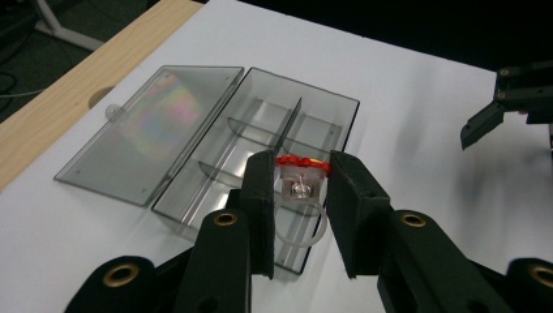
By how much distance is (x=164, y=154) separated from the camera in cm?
26.3

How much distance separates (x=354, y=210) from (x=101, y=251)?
0.24 m

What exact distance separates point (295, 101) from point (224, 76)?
8.3 cm

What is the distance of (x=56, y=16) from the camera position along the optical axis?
159.5 centimetres

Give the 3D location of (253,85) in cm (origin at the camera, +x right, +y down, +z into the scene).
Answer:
(-2.6, -8.1, 32.3)

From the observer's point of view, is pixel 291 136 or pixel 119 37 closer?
pixel 291 136

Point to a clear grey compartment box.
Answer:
(274,140)

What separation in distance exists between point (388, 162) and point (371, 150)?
0.071ft

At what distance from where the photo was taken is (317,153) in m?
0.29

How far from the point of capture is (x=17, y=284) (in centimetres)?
22.3

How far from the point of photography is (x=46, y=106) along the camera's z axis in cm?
35.2

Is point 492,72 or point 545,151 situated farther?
point 492,72

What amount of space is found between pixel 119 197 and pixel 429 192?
28.9cm

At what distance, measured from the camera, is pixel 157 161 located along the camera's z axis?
0.845 ft

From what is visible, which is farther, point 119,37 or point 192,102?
point 119,37

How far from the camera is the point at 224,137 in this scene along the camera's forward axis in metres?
0.30

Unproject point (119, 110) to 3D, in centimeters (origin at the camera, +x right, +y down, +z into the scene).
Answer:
(-17.5, -5.2, 31.4)

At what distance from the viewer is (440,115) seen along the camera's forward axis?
0.34 metres
